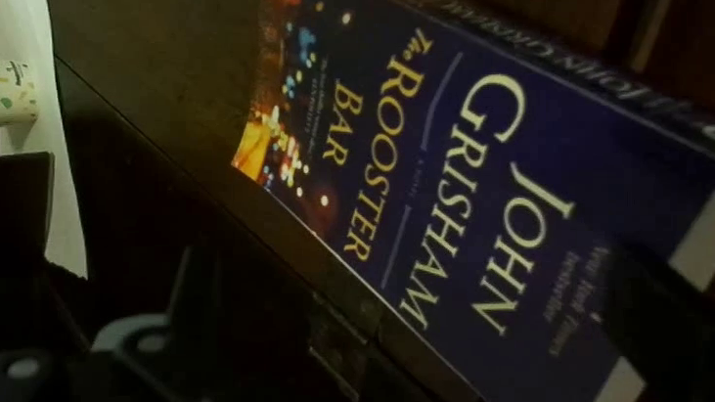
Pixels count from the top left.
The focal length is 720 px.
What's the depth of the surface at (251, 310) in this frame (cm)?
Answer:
Roughly 41 centimetres.
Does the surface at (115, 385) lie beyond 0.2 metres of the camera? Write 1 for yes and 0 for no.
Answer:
0
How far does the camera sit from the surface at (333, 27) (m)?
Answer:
About 0.27 metres from the camera.
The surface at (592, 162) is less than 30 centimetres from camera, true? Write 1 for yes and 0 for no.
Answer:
1
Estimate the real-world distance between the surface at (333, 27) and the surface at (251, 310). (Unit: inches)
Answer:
About 8 inches apart.
